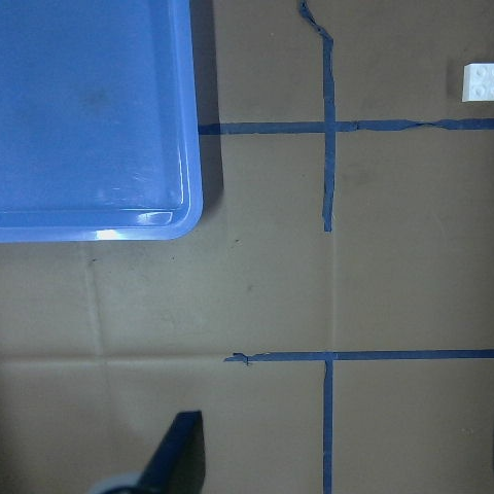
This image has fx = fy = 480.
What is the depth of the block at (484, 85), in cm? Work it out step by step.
Real size ≈ 3.1 cm
Edges: (484, 64), (484, 100)
Size in pixels = 100 − 64 = 36 px
Distance from the camera = focal length × real size ÷ size in pixels = 480 × 3.1 ÷ 36 = 41.3 cm
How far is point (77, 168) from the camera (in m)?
0.460
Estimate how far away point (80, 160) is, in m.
0.458
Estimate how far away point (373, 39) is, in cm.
43.2
